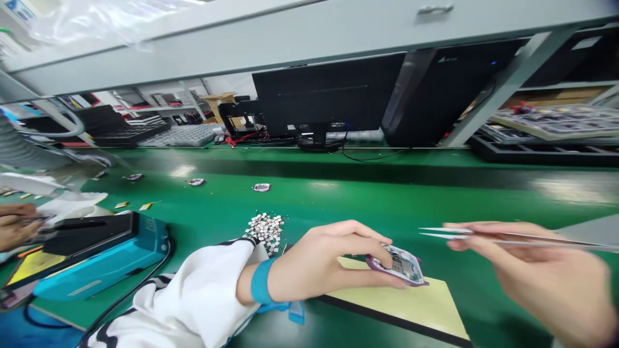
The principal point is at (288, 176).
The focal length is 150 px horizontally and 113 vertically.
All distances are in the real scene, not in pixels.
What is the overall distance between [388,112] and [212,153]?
86.3cm

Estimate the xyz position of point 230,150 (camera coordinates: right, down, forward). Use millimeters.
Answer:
(-297, -181, 772)

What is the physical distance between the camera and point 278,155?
699 mm

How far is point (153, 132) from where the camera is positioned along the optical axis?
40.20 inches

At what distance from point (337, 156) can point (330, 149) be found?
6.1 centimetres

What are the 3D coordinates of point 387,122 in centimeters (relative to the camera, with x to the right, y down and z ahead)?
(41.0, -29.6, 61.8)

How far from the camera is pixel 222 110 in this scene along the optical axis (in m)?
0.670

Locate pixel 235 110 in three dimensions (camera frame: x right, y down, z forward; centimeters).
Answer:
(-23.3, -39.2, 67.1)

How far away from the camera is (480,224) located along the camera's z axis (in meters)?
0.151

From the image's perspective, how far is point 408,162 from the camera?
512mm

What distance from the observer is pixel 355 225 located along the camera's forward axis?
157 mm

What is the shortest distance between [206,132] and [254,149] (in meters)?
0.389

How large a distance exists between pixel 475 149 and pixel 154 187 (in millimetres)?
1168

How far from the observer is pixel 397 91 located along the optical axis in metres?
0.538

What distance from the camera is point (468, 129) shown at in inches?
19.29

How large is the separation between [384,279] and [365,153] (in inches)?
21.41

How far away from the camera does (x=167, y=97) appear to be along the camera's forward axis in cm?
253.7
